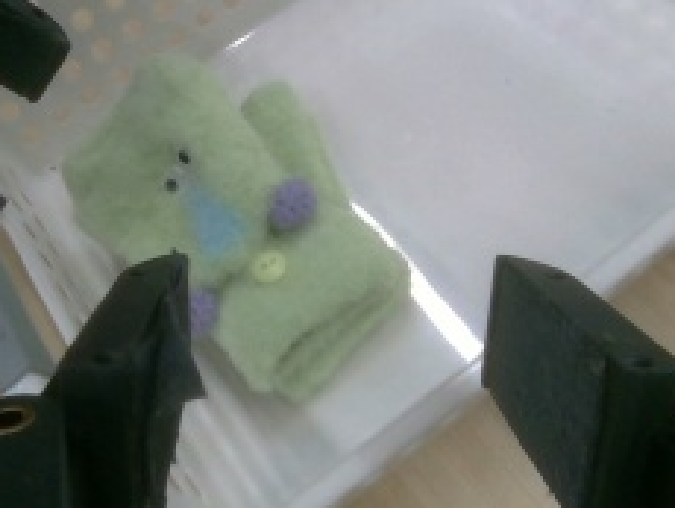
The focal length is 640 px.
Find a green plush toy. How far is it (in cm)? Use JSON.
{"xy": [201, 177], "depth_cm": 20.6}
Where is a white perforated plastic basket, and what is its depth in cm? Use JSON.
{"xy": [559, 66], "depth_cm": 25.3}
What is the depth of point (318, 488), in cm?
12.8
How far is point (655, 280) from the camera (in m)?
0.210
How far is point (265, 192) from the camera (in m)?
0.200
